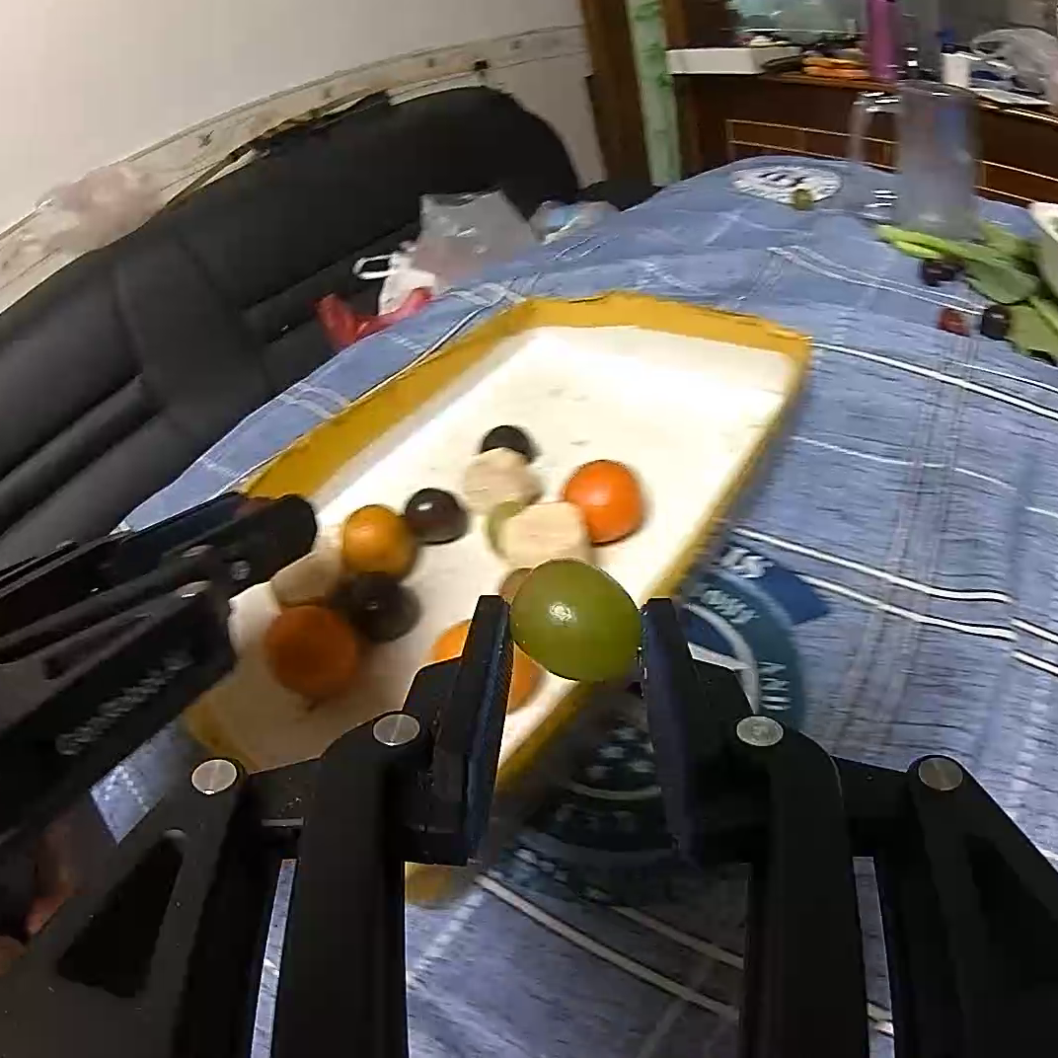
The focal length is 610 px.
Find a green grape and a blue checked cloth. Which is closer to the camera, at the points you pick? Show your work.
Green grape: at (574, 632), depth ≈ 11.2 cm
Blue checked cloth: at (1021, 526), depth ≈ 21.5 cm
Depths: 11.2 < 21.5
Closer: green grape
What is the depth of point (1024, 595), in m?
0.19
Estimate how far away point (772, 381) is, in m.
0.30
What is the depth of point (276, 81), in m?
1.00
